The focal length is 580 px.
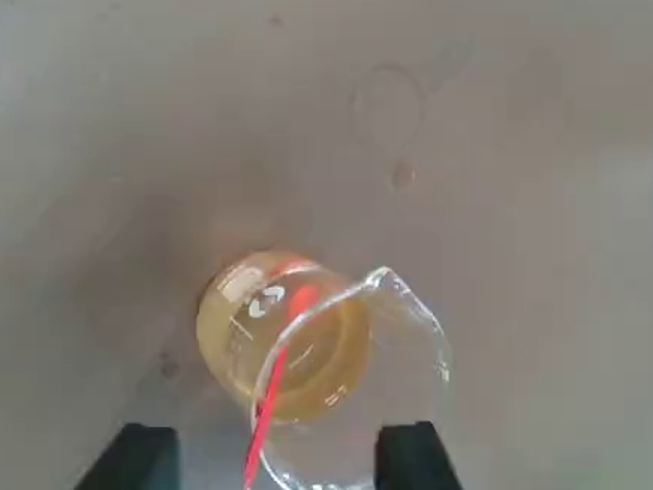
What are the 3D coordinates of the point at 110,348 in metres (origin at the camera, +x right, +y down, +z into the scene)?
(-0.095, 0.045, 0.251)

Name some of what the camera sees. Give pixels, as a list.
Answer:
- measuring cup [291,367]

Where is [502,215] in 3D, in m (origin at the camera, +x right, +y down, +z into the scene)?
(0.100, -0.017, 0.331)

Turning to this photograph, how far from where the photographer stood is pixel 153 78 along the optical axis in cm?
23.8

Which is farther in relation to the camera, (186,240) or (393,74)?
(393,74)

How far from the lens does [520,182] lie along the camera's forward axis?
0.332 m

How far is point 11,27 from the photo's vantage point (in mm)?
213

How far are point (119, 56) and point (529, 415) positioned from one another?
31.8 cm

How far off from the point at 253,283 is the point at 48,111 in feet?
0.342

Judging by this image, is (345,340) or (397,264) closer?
(345,340)

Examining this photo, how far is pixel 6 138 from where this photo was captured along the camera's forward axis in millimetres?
220

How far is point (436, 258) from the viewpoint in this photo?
1.040 feet

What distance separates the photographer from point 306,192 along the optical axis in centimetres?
27.7

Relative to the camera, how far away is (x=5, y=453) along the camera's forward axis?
0.788 feet

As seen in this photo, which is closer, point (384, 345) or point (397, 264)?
point (384, 345)

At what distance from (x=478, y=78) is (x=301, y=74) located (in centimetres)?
10.0

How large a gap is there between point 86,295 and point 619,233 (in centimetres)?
32.1

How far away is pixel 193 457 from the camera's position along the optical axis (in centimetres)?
27.8
